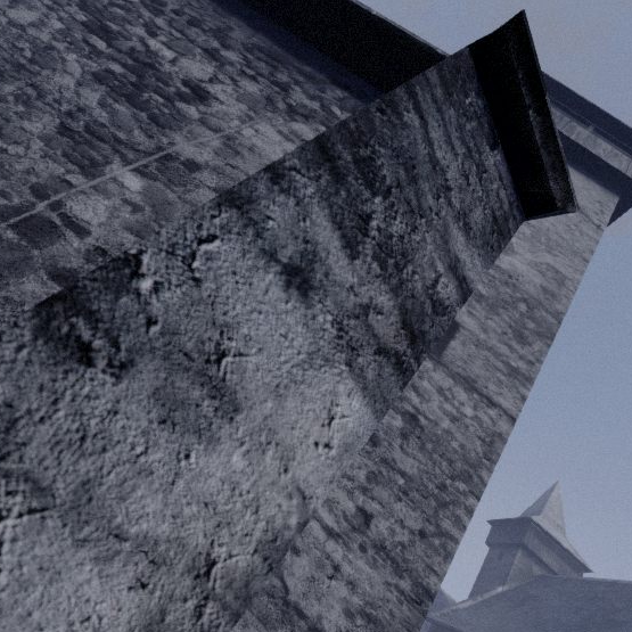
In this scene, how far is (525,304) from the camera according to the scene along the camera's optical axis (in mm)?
5909

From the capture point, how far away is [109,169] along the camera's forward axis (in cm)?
242

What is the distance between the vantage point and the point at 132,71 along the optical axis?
3023mm

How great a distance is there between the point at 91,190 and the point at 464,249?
7.34 ft

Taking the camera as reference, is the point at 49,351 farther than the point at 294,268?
No

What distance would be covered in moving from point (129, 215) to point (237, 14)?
3054 millimetres

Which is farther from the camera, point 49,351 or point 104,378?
point 104,378

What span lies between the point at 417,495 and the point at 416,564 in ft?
2.14

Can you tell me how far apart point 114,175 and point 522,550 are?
27841 millimetres

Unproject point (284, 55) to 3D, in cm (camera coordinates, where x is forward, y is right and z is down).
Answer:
(368, -31, -256)

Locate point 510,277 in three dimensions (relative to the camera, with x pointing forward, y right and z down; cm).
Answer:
(618, 337, -66)

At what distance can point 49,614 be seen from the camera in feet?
1.55

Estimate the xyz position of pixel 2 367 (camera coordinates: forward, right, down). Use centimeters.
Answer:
(46, -38, 6)

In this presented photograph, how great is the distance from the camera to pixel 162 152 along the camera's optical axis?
2.60 m

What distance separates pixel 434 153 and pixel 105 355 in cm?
98

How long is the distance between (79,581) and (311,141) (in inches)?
33.1

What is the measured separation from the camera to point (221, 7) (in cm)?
393

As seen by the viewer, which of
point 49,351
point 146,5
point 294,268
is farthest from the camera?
point 146,5

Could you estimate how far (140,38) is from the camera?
3.30 m

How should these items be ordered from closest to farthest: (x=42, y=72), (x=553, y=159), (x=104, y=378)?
1. (x=104, y=378)
2. (x=553, y=159)
3. (x=42, y=72)

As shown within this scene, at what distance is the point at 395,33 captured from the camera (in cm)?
324

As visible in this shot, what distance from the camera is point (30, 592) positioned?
0.46 meters

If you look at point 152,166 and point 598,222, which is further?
point 598,222
